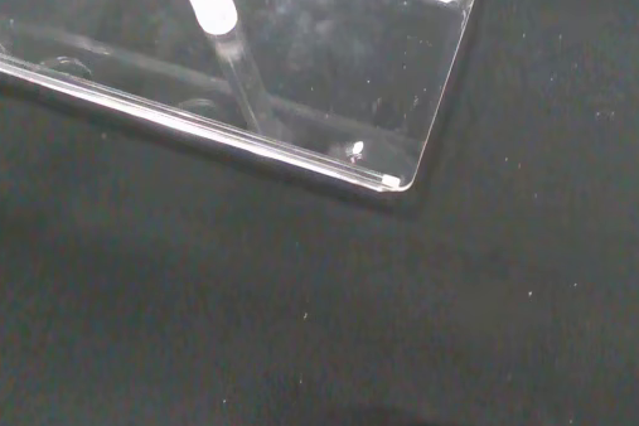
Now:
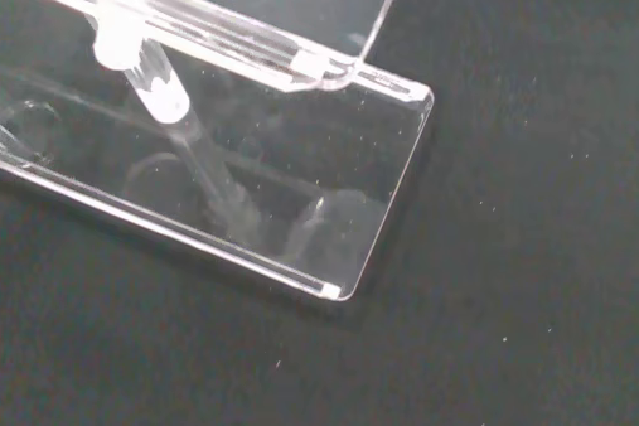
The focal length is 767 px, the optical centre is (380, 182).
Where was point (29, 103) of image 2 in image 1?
[62, 59]
